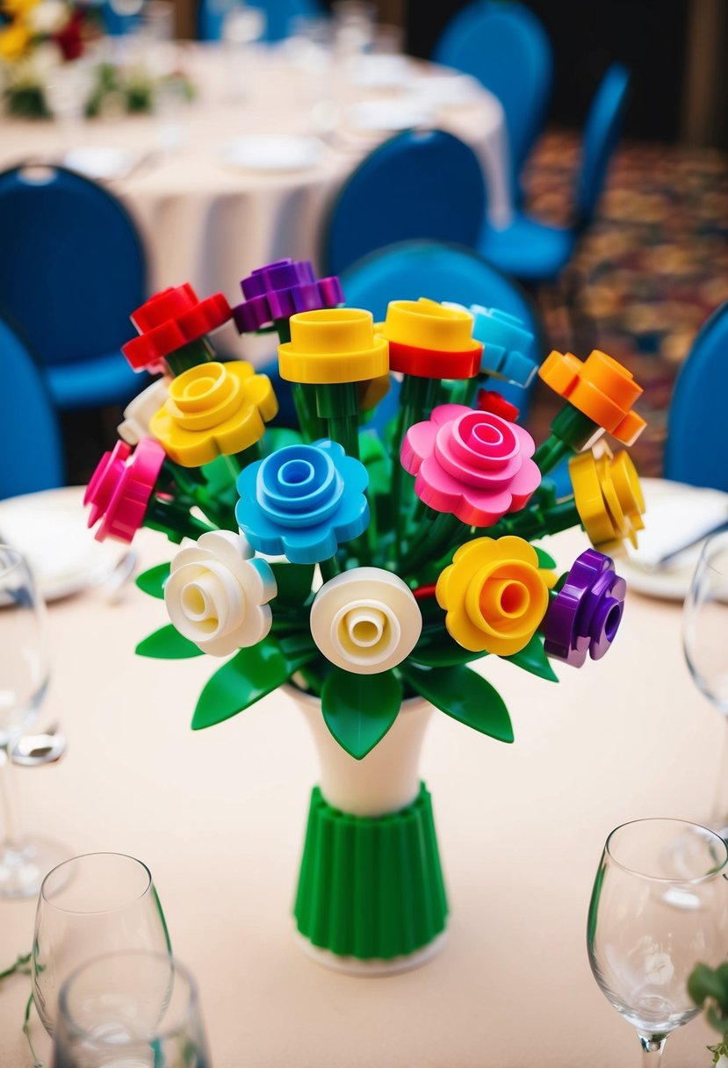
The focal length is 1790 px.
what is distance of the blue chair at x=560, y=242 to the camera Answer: 4.70 meters from the camera.
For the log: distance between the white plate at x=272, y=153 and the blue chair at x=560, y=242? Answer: roughly 0.98 meters
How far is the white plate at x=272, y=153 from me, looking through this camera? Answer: About 4.04 meters from the camera.
